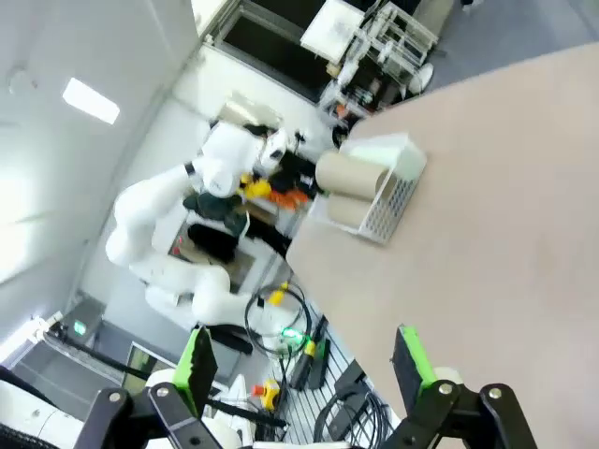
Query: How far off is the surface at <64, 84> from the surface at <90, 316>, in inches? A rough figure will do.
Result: 124
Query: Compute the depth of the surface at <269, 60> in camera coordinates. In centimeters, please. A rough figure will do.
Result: 395
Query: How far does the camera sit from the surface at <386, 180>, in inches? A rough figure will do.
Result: 23
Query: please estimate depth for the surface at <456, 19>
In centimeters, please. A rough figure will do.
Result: 277
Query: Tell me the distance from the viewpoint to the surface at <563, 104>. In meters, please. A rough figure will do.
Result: 0.34
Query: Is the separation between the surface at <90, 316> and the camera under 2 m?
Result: No
